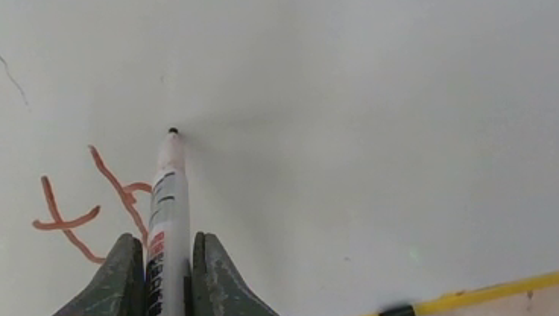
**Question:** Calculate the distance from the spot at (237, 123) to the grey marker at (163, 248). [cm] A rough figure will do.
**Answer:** 9

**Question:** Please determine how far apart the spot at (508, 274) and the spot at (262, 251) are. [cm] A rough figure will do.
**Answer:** 10

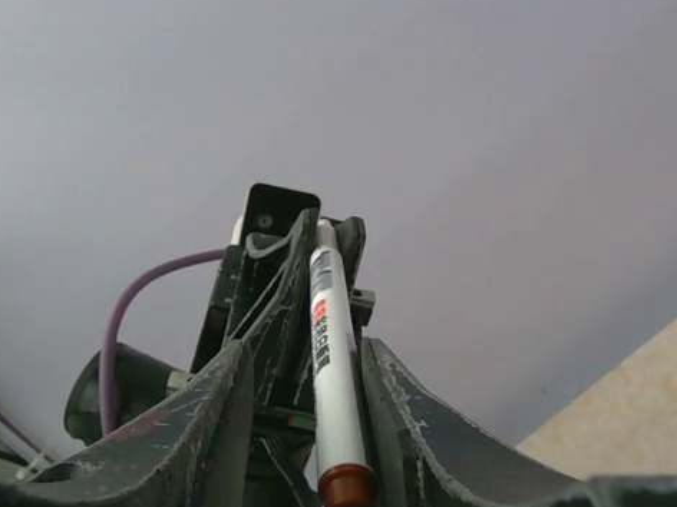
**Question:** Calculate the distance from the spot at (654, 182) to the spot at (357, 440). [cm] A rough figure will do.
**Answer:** 72

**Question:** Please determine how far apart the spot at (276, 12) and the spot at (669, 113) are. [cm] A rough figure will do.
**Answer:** 45

